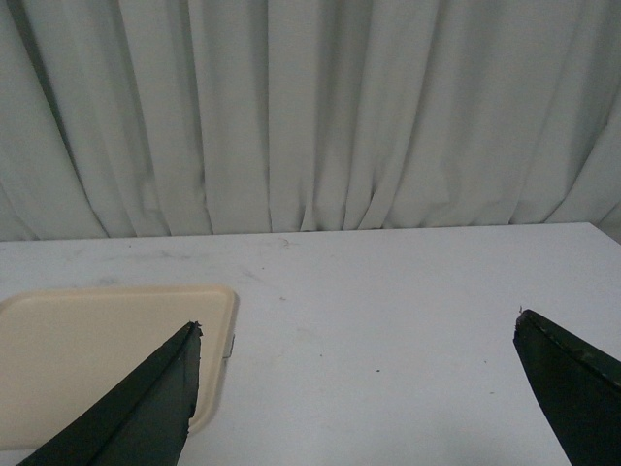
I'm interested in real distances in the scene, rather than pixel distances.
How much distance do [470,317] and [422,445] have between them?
0.623ft

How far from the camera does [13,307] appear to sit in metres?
0.51

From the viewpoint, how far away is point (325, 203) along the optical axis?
2.065 ft

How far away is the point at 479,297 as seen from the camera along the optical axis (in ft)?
1.69

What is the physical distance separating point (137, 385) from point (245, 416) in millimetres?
326

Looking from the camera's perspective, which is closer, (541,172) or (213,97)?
(213,97)

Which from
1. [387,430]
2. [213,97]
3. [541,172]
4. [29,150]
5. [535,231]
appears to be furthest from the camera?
[535,231]

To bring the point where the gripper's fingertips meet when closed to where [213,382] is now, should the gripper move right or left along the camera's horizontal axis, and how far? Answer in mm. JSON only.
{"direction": "left", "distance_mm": 108}

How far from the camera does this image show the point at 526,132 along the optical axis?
55.7cm

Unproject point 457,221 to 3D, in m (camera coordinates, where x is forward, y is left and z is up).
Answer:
(0.666, -0.253, 0.027)

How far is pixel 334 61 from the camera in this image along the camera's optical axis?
1.663ft

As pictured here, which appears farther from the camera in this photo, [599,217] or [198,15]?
[599,217]

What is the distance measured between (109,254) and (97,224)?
0.07 meters

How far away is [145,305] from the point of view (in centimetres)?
50.9

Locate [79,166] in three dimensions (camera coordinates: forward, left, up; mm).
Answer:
(580, 351, 108)

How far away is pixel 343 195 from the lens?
62.2cm

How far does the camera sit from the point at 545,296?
1.683ft

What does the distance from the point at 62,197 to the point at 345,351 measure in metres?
0.51

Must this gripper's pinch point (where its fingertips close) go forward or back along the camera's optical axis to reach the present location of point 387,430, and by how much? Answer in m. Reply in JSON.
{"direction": "forward", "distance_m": 0.255}

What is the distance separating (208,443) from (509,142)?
55.4 centimetres

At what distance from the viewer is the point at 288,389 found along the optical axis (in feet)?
1.30

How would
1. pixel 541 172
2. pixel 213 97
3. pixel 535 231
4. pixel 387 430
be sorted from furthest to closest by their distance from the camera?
pixel 535 231, pixel 541 172, pixel 213 97, pixel 387 430

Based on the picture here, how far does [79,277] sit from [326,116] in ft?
1.42

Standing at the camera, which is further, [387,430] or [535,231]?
[535,231]

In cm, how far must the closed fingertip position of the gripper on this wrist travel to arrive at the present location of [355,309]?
40.9

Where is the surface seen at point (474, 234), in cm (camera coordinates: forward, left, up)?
(65.3, -27.8, 0.5)

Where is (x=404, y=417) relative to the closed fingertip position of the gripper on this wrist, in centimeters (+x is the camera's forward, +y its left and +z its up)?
(26.6, -8.1, -15.0)
